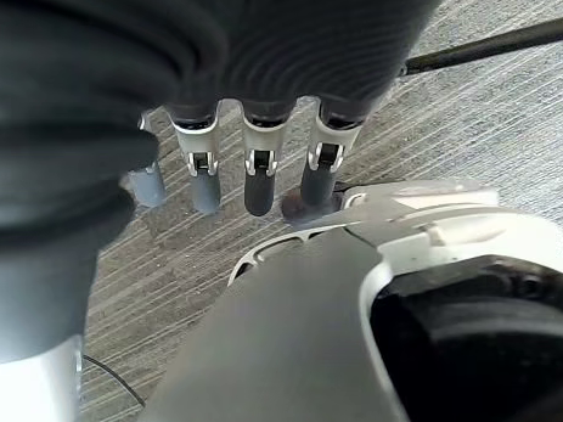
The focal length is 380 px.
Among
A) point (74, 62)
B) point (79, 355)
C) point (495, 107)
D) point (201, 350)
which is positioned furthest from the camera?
point (495, 107)

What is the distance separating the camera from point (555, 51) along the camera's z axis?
58.7 centimetres

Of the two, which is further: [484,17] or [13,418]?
[484,17]

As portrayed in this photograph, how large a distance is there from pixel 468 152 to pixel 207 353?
1.955 feet

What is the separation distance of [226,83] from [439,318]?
0.070 meters

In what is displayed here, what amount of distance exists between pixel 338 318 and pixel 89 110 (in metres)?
0.064

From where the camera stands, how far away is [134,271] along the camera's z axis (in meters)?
0.634

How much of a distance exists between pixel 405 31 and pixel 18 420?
0.096 m

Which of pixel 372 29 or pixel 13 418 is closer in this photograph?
pixel 13 418

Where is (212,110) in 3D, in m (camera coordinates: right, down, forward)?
(-0.021, -0.030, 0.119)

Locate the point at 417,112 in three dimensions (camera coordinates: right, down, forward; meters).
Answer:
(0.192, -0.138, 0.611)

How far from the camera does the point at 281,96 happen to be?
9.7cm

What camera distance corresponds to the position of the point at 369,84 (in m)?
0.102

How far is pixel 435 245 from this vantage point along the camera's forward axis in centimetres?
11.3

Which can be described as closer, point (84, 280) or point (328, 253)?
point (84, 280)

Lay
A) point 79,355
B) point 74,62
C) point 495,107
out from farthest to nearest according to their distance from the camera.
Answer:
point 495,107 > point 79,355 > point 74,62

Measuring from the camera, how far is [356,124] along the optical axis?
166 mm

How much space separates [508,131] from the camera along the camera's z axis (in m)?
0.598

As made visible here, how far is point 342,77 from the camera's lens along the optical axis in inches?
3.67

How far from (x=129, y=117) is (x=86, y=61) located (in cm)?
1.2

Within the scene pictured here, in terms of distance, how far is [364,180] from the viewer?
62.1 cm

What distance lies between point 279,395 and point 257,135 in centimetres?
12.2

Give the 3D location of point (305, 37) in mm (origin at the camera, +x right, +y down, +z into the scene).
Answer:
(4, -31, 75)
